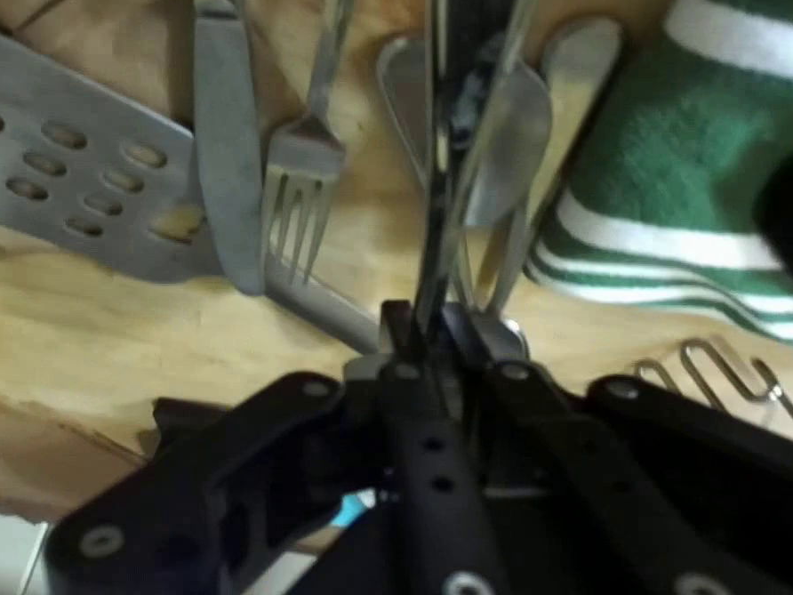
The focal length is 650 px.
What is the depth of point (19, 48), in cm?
18.9
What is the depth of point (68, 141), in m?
0.222
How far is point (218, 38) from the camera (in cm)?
18.4
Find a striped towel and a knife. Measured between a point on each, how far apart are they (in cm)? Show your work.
Striped towel: pixel (741, 91), depth ~ 16.6 cm
Knife: pixel (228, 147), depth ~ 21.4 cm
Gap across the image ~ 13.6 cm
Depth gap = 21.4 - 16.6 = 4.8 cm
Total distance = sqrt(gap across the image**2 + depth gap**2) = sqrt(13.6**2 + 4.8**2) = 14.4 cm
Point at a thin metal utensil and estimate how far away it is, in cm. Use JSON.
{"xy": [307, 148], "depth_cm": 21.4}
